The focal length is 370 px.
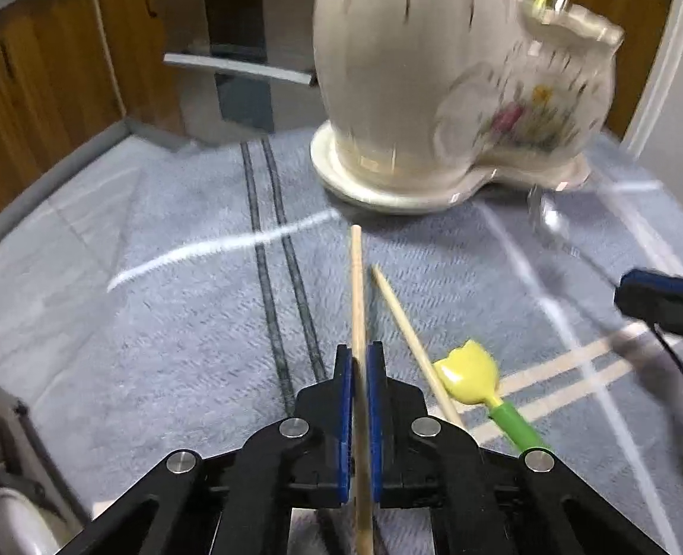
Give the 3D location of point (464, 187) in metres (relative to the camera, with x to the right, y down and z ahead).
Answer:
(0.064, -0.047, 0.177)

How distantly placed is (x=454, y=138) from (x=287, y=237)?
95 mm

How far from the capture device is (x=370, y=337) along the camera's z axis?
0.152m

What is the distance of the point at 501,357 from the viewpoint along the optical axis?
14.5 centimetres

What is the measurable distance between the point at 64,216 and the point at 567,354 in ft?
4.412

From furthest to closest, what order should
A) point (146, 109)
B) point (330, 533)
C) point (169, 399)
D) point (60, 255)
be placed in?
1. point (146, 109)
2. point (60, 255)
3. point (169, 399)
4. point (330, 533)

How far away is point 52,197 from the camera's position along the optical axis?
103.0 centimetres

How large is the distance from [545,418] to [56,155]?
150.9 centimetres

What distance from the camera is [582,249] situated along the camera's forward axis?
0.603 feet

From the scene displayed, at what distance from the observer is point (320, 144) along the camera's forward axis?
20.1 cm

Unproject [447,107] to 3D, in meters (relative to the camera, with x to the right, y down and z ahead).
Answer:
(0.042, -0.068, 0.131)

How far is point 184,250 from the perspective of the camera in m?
0.179

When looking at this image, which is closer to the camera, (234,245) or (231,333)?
(231,333)

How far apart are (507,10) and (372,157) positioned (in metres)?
0.094

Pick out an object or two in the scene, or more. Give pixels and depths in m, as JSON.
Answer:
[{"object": "cream ceramic holder", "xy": [409, 53], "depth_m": 0.114}, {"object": "blue-grey cloth", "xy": [172, 350], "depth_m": 0.145}, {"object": "wooden chopstick", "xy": [357, 285], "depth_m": 0.156}]

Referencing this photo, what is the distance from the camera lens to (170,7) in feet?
2.111

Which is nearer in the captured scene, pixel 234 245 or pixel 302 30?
pixel 234 245

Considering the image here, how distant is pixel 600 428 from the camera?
119 mm
